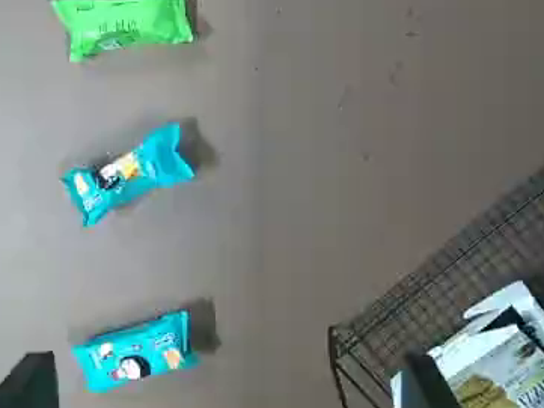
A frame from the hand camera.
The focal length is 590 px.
### What's the depth of the green packet in this frame?
52.3 cm from the camera.

### Say whether the arm needs to shift left or right to align with the green packet.
It's left for the green packet.

### In the wrist cam view, is the green packet up or down from where the gripper points, and by how much?
13.4 cm up in the wrist view.

